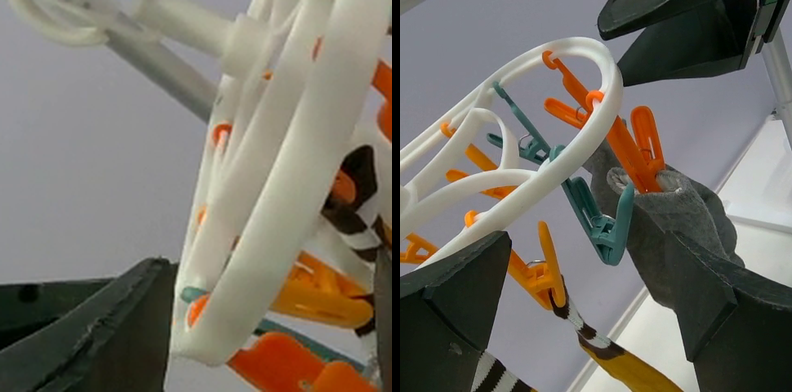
<question>Let me know the depth of point 95,90.</question>
<answer>69.8 centimeters.</answer>
<question>Checking: how far is point 162,296 from my camera right now?</question>
<answer>13.4 centimeters.</answer>
<question>In this picture, how far from the camera is point 147,342?</question>
<answer>12.2 centimeters.</answer>
<question>Quick one: point 12,155 or point 296,229, which is farther out from the camera?</question>
<answer>Point 12,155.</answer>
